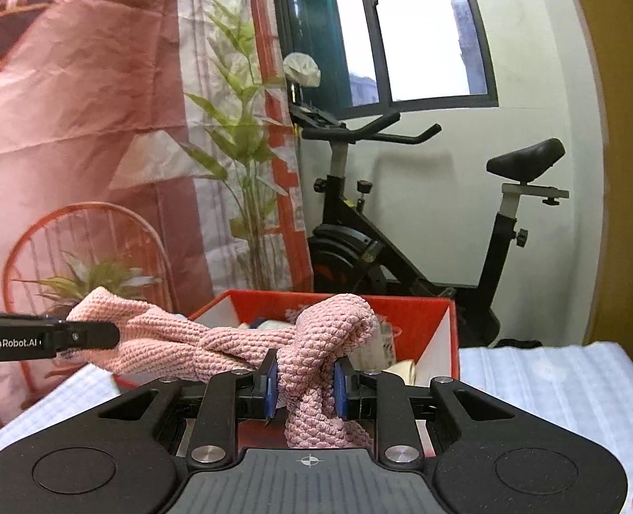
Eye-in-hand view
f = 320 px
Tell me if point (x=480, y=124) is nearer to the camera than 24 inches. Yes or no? No
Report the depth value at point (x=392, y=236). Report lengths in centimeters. 135.5
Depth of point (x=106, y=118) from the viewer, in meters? 0.566
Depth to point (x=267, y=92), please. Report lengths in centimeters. 93.5
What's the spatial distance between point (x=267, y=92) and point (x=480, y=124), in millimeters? 757
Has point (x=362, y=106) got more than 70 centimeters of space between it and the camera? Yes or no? Yes
